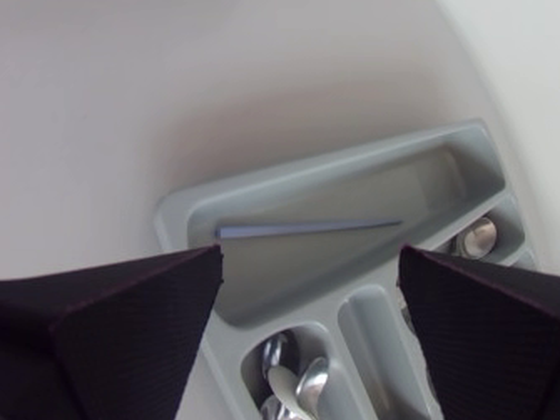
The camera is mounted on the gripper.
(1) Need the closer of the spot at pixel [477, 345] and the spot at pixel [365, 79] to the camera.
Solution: The spot at pixel [477, 345].
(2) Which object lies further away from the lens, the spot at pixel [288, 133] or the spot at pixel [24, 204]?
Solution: The spot at pixel [288, 133].
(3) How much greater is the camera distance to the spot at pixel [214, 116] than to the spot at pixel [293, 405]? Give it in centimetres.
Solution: 4.9 centimetres.
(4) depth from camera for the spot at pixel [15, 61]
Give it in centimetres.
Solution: 19.0 centimetres.
